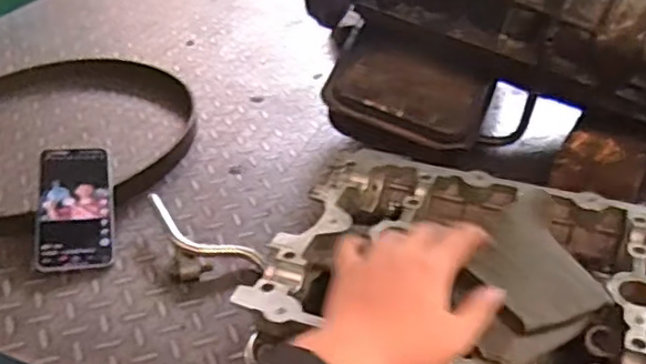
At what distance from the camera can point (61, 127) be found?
2.887ft

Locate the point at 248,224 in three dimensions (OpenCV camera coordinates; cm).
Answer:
(-8.4, 4.8, 75.7)

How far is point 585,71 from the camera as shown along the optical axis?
2.533 ft

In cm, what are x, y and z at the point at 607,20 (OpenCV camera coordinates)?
(30.9, -17.5, 73.4)

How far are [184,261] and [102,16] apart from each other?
59.2cm

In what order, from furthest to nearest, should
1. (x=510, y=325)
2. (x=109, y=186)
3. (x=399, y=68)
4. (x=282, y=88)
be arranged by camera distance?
(x=282, y=88) > (x=399, y=68) > (x=109, y=186) > (x=510, y=325)

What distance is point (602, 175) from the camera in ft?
2.546

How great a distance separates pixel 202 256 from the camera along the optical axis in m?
0.706

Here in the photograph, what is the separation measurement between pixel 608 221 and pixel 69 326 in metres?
0.497

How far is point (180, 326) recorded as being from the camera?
642 millimetres

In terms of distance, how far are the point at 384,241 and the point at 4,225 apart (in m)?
0.469

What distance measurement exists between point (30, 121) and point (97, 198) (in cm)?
22.6

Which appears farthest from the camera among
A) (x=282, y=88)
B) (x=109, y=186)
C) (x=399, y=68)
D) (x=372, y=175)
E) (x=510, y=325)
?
(x=282, y=88)

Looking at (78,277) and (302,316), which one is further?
(78,277)

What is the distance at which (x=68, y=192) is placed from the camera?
72.4 cm

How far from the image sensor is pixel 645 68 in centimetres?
74.5

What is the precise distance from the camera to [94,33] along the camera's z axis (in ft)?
3.521

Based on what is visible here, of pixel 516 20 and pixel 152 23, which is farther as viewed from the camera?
pixel 152 23

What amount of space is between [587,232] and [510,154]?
11.50 inches

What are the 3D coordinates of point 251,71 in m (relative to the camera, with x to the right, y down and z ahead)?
(-0.110, -0.169, 1.039)

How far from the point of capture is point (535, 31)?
769 mm

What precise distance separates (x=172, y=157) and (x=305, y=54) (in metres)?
0.331

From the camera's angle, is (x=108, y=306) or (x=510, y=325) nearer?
(x=510, y=325)
